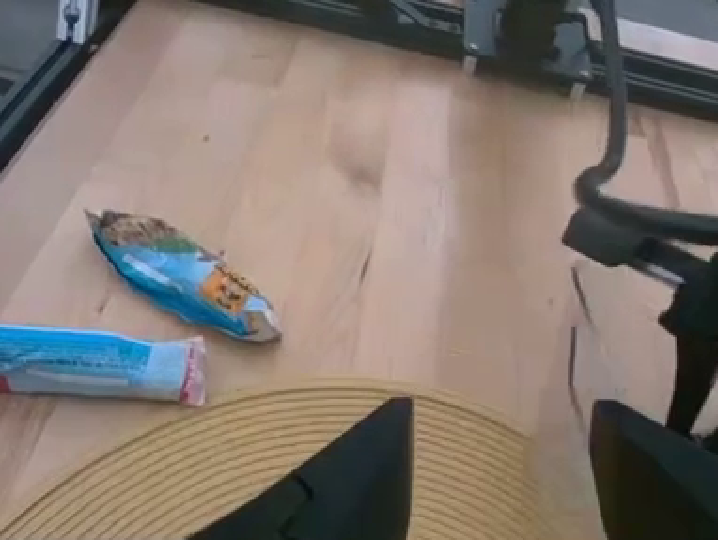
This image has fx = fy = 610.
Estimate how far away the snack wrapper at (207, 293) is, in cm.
34.2
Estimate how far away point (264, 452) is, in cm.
29.9
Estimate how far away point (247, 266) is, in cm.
37.0
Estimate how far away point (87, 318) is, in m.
0.324
